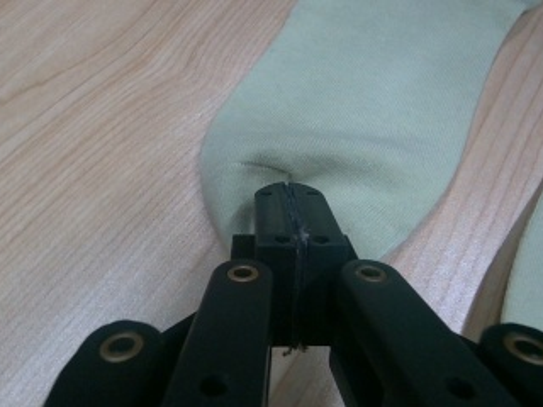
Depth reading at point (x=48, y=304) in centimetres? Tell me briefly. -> The camera depth at point (x=48, y=304) is 10.3 centimetres.
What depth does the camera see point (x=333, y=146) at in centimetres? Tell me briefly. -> The z-distance from the camera to point (x=333, y=146) is 10.7 centimetres.
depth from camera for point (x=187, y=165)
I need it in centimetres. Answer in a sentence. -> In this image, the depth of point (x=187, y=165) is roughly 12.3 centimetres.
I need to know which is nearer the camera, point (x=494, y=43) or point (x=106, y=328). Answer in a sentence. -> Looking at point (x=494, y=43) and point (x=106, y=328), what sits nearer the lens is point (x=106, y=328).
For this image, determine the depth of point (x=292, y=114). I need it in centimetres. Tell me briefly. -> Point (x=292, y=114) lies at roughly 13.0 centimetres from the camera.
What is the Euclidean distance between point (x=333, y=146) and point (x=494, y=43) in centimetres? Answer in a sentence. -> The segment joining point (x=333, y=146) and point (x=494, y=43) has a length of 9.3 centimetres.
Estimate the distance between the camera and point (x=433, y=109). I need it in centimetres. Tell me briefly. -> From the lens, point (x=433, y=109) is about 13.4 centimetres away.
